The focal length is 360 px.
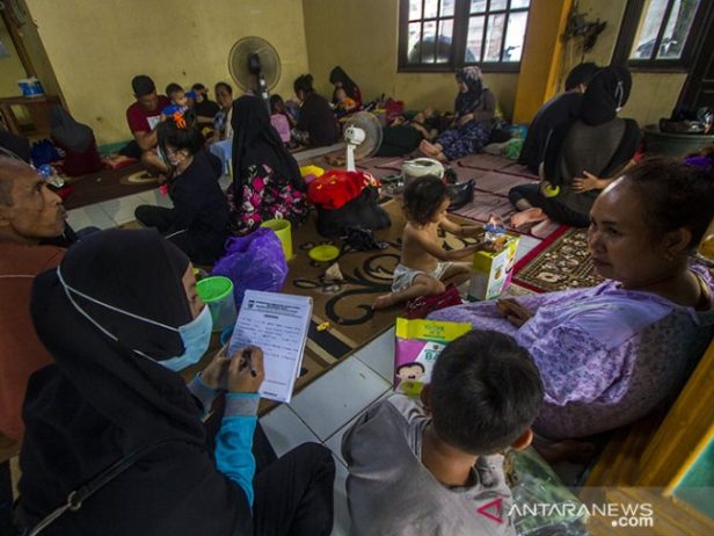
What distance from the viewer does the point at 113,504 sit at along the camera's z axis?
603 mm

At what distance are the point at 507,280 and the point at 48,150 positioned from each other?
5.61 m

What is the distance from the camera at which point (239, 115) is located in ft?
8.40

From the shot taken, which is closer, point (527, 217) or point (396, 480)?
point (396, 480)

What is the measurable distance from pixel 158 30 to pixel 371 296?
5692 millimetres

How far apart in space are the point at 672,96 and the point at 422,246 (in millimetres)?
3781

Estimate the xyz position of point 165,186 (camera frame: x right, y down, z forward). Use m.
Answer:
(-2.03, -0.86, 3.71)

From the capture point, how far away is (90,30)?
4706mm

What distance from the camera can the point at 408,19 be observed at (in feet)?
17.6

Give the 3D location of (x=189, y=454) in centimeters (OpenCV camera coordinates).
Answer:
(-33, 36, 68)

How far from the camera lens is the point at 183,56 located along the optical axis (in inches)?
219

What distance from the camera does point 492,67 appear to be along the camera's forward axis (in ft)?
15.9

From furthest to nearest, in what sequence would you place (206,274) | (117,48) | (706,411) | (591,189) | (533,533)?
(117,48) > (591,189) > (206,274) > (533,533) > (706,411)

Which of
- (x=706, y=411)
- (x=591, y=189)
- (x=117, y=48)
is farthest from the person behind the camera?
(x=117, y=48)

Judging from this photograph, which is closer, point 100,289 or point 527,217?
point 100,289

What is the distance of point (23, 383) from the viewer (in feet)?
3.52

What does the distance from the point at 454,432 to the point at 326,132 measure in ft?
16.4

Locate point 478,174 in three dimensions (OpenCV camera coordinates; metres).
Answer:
(1.33, -1.03, 3.97)

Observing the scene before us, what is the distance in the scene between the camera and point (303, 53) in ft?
22.8

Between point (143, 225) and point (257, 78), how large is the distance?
2.26 meters

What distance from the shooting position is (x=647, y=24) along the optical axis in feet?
12.2

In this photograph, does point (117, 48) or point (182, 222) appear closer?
point (182, 222)

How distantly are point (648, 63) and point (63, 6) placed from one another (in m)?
6.93
